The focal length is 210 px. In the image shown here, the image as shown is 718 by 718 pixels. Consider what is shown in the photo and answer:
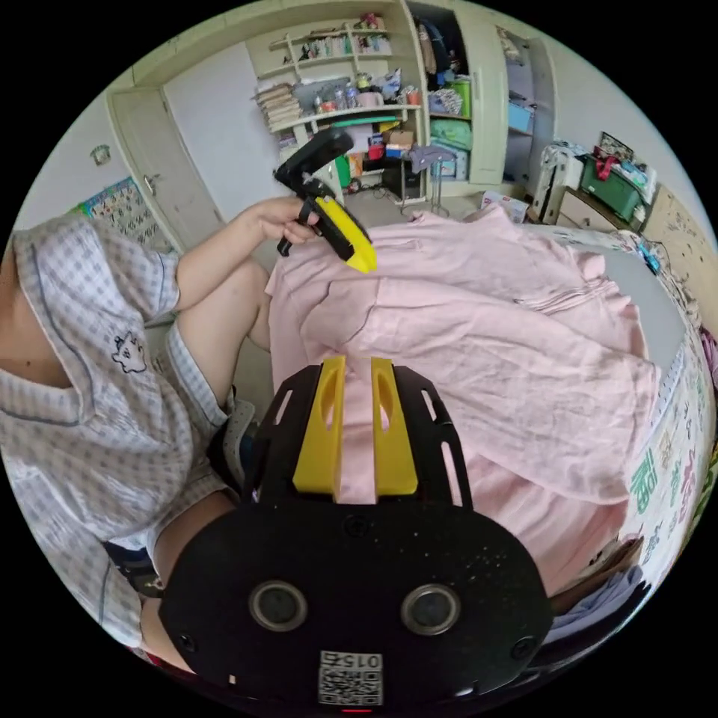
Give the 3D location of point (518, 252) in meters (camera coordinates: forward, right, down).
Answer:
(0.337, 0.349, -0.242)

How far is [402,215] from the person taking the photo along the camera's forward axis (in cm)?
143.0

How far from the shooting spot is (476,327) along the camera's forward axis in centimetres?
25.4

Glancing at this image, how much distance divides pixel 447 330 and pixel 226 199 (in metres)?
2.709

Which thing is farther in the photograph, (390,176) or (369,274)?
(390,176)

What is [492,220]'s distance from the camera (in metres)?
0.389

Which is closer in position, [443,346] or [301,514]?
[301,514]

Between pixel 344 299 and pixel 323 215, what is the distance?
121mm

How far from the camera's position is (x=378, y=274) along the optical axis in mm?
320

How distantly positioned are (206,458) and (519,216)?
91.07 inches

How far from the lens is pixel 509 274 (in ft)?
1.000

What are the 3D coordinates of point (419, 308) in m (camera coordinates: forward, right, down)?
(0.270, 0.085, -0.075)

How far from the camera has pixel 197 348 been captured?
0.349 meters

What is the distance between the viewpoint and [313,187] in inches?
8.81

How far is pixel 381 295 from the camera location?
0.288 m

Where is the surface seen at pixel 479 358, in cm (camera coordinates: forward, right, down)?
(23.3, 14.9, -0.7)

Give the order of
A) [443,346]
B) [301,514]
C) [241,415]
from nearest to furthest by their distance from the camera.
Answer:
[301,514]
[443,346]
[241,415]

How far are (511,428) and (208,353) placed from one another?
0.509 m

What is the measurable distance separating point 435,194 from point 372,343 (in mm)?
2026

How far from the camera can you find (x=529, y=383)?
20.7 cm

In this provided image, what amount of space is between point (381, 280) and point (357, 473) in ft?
0.857

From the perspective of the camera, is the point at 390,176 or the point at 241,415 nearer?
the point at 241,415

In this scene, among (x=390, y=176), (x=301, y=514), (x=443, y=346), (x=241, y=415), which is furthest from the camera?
(x=390, y=176)
